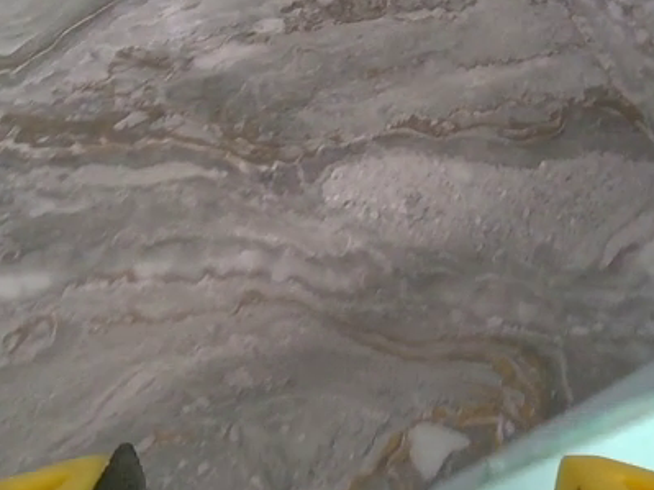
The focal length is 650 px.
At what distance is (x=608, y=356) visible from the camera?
25.0 cm

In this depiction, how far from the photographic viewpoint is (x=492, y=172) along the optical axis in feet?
0.977

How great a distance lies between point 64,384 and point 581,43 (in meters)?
0.305

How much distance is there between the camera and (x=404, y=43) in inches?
13.50

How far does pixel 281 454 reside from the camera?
228 millimetres

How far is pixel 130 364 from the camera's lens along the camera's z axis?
24.5cm

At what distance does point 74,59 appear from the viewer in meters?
0.332

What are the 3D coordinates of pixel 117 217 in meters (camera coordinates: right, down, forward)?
(-0.091, -0.012, 0.281)

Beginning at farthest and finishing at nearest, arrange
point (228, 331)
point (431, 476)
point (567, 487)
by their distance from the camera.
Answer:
point (228, 331) > point (431, 476) > point (567, 487)

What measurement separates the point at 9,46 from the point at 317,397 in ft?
0.815

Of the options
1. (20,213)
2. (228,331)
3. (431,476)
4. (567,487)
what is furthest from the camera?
(20,213)

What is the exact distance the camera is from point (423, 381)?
0.244 metres

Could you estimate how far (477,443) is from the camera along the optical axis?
0.759 ft

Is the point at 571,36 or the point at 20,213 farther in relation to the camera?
the point at 571,36

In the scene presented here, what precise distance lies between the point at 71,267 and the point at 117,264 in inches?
0.74

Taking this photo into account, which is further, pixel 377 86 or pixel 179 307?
pixel 377 86

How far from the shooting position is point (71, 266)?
0.878 feet

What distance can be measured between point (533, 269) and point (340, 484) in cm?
12.0

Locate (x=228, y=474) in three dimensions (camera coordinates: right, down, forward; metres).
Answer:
(-0.034, 0.080, 0.225)

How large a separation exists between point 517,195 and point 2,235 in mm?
226

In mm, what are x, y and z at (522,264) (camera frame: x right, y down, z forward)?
(83, 8, 272)

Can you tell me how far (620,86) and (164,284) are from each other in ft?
0.812

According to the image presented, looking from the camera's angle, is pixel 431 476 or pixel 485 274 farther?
pixel 485 274
